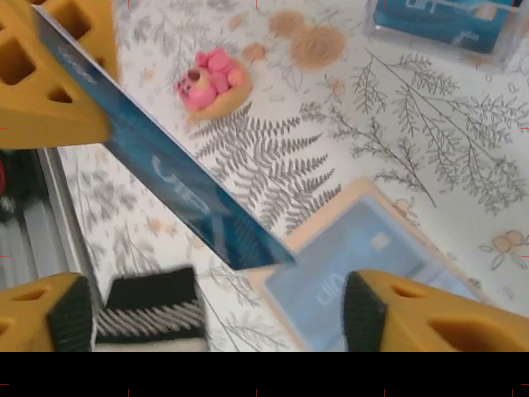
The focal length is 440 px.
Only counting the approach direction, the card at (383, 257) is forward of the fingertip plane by 142 millimetres.
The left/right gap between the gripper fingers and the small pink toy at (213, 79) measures 3 millimetres left.
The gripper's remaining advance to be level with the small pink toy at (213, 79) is 270 millimetres.
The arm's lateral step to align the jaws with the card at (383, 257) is 104 millimetres right.
